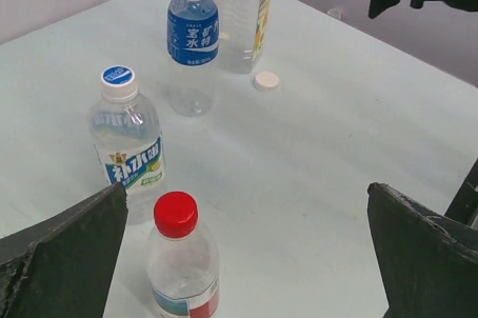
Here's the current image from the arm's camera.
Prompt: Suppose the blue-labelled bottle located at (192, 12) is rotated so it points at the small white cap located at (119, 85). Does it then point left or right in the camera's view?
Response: left

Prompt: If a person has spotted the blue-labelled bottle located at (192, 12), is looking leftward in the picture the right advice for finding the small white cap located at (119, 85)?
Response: yes

